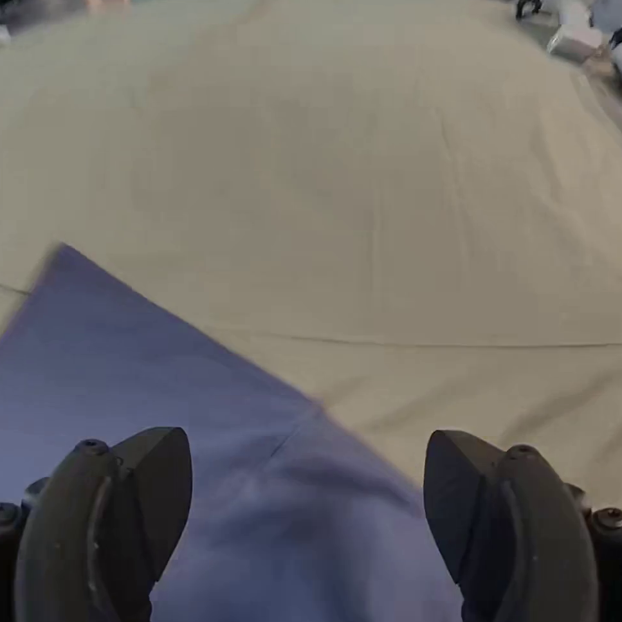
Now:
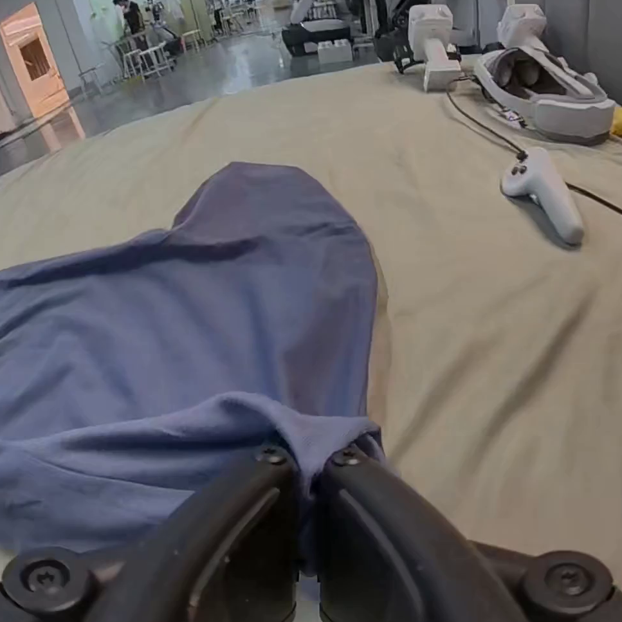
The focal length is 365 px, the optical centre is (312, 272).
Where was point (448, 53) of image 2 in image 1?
[587, 21]
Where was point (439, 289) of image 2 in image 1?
[576, 391]
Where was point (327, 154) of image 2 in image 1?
[438, 99]
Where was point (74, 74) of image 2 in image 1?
out of view
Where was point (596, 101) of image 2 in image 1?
out of view
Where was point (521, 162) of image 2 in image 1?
out of view
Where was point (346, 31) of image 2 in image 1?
out of view
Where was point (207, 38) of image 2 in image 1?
out of view
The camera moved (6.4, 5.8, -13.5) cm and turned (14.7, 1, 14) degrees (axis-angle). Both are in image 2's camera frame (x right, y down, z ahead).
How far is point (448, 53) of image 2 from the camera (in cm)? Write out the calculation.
Match in image 1: (587, 21)
Lens distortion: too large to triangulate
Depth by eye ≈ 65.7 cm
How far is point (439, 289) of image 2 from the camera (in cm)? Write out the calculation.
Match in image 1: (576, 391)
Lens distortion: too large to triangulate
Depth by eye ≈ 28.8 cm
